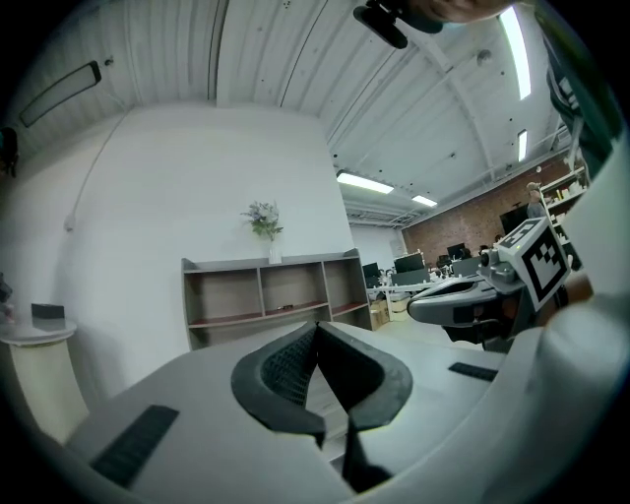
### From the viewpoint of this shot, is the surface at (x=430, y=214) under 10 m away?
Yes.

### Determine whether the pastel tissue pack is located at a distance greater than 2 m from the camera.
Not in this picture.

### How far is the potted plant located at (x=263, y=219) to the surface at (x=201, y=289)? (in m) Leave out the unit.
0.49

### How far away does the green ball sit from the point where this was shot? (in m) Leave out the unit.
Not in this picture.

